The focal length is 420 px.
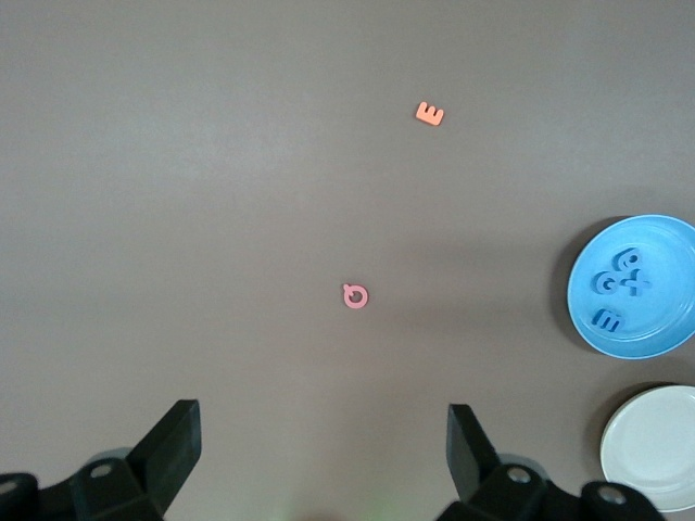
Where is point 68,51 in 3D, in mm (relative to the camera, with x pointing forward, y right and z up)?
(530, -358, 271)

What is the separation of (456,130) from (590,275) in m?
0.267

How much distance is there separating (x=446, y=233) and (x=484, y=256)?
2.42 inches

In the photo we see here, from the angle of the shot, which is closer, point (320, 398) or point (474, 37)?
point (474, 37)

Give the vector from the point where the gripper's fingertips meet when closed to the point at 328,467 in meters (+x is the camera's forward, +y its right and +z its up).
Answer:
(0.470, -0.024, -0.244)

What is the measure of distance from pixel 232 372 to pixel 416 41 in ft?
1.675

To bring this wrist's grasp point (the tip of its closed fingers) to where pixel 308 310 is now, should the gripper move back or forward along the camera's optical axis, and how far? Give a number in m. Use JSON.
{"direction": "forward", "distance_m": 0.425}

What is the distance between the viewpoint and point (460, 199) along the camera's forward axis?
55.8 centimetres

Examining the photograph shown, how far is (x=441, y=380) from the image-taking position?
1.990 feet

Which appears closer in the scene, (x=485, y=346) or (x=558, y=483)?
(x=485, y=346)

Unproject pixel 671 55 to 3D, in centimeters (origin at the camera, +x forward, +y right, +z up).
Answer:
(52.3, 40.1, 26.2)

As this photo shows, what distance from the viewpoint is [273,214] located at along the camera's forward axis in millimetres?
565

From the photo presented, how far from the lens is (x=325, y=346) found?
599mm

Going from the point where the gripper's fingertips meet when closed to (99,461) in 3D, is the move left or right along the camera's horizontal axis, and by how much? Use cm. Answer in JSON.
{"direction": "left", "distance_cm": 5.7}

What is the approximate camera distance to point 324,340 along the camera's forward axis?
1.959 ft

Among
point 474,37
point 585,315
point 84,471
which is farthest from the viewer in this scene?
point 585,315

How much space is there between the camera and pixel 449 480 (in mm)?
636

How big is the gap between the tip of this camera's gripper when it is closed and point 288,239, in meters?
0.425

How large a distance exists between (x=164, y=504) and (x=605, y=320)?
2.003ft

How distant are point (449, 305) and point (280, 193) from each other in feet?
0.906

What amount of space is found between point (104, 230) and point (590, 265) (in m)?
0.661

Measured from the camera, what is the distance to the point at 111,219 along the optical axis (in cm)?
56.9

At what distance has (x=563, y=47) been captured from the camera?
20.58 inches

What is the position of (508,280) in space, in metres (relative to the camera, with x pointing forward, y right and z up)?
(0.579, 0.217, -0.021)

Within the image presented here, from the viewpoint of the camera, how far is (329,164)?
1.811 ft

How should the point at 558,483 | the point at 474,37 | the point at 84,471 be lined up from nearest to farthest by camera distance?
the point at 84,471 → the point at 474,37 → the point at 558,483

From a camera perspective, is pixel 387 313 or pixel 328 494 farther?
pixel 328 494
